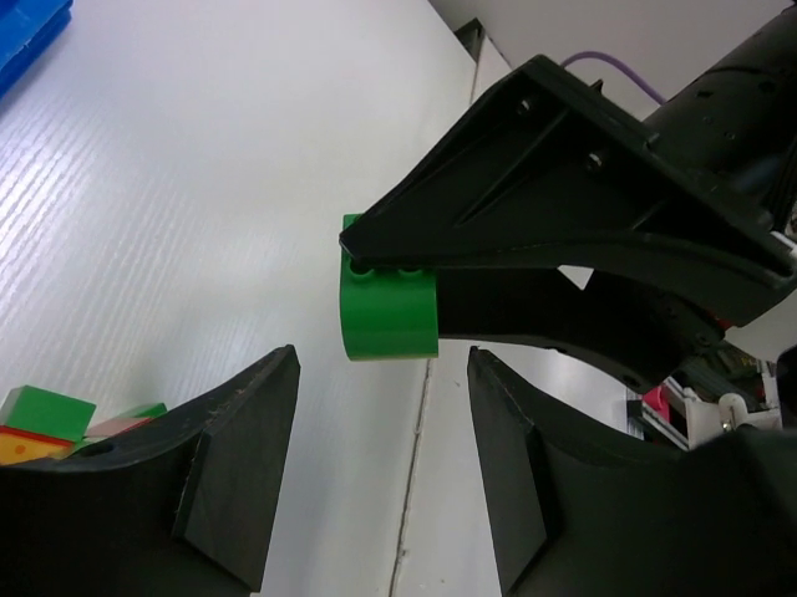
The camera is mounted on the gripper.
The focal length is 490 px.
Between saying the green brick @ <31, 409> is on the photo's right and saying it is on the photo's left, which is accurate, the second or the first?
the second
If a hook dragged the blue tray @ <31, 24> horizontally until it lined up with the picture's centre, would it move left or right?
right
